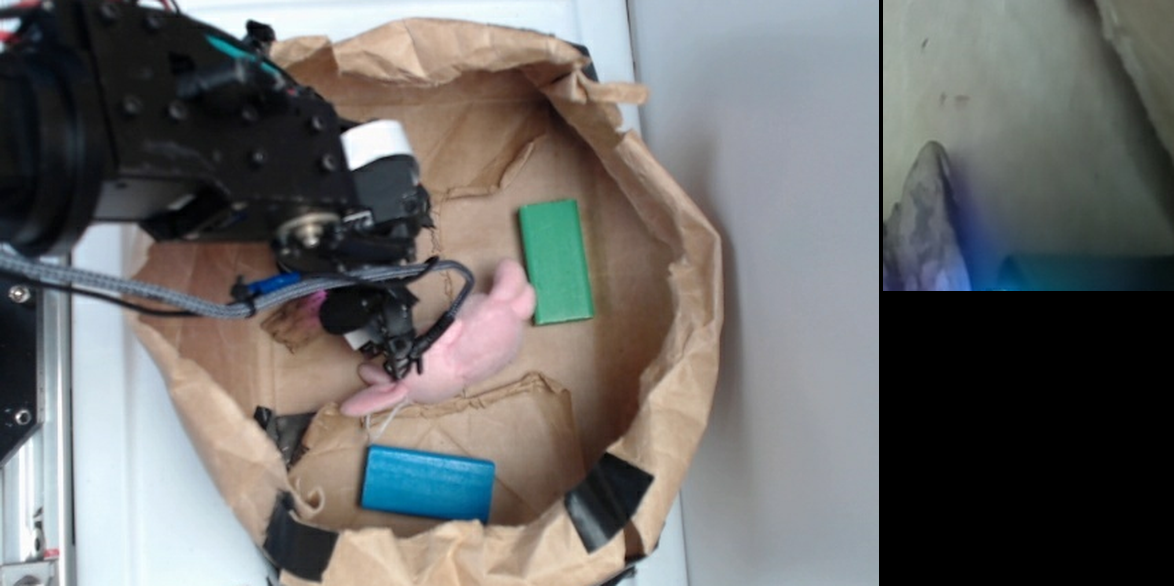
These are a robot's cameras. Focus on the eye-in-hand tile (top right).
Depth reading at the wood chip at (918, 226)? 72 mm
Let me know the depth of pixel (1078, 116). 76 mm
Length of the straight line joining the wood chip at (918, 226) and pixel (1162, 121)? 37 mm
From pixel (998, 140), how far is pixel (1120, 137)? 18 mm
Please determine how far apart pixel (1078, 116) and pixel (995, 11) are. 20 mm
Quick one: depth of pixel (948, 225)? 72 mm
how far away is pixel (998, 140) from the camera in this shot 74 mm
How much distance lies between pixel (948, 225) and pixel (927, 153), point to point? 11 mm
